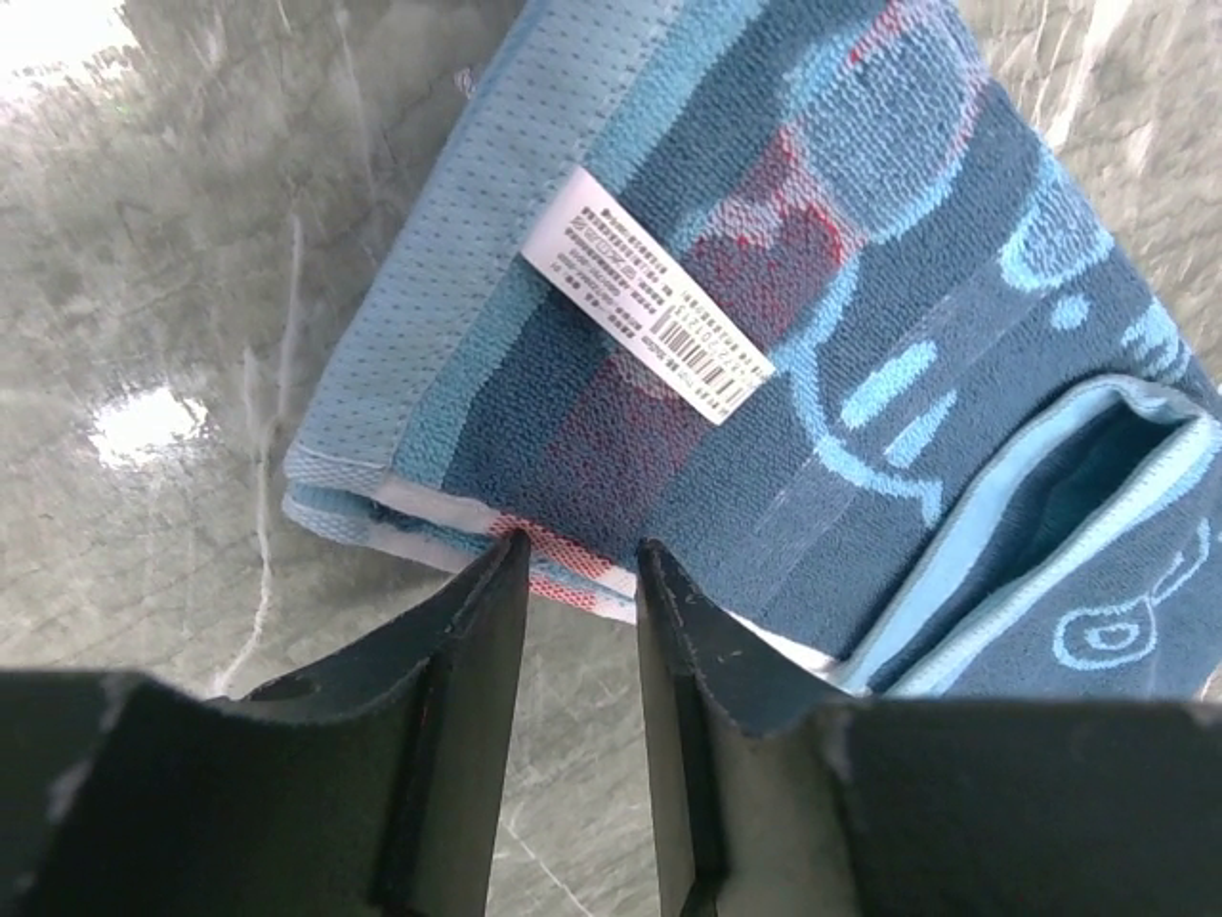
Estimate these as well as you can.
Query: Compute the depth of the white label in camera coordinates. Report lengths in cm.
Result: 12.1 cm
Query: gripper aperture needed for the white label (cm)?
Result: 1.7 cm
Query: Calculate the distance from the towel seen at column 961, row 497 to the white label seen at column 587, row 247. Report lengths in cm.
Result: 12.5 cm
